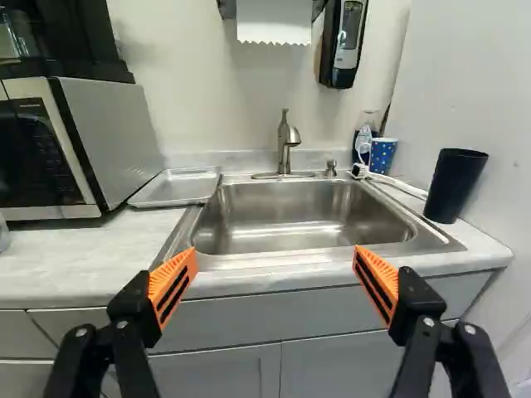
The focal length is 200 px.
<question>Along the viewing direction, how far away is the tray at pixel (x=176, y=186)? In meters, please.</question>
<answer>Roughly 0.704 meters</answer>
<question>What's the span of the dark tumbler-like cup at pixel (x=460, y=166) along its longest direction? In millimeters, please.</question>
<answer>Roughly 181 millimeters</answer>
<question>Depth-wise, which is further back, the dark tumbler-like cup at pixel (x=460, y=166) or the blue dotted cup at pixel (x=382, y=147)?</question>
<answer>The blue dotted cup</answer>
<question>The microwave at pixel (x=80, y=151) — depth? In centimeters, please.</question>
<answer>Roughly 40.6 centimeters</answer>
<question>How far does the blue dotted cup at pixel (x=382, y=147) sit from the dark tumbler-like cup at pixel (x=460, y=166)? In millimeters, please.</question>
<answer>Roughly 325 millimeters</answer>
